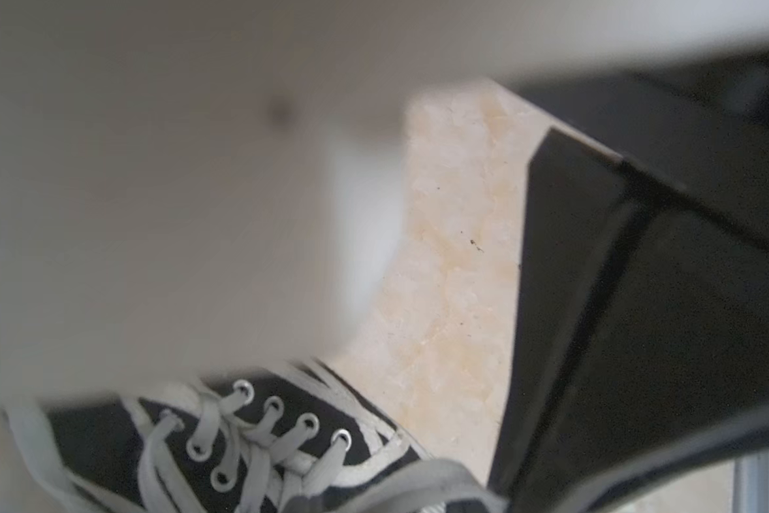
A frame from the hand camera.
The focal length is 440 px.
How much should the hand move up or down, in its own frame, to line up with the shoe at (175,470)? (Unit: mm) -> Down: 27 millimeters
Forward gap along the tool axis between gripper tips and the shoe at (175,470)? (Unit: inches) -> 1.2 inches
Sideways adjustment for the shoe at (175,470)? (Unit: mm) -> Left: 61 millimeters
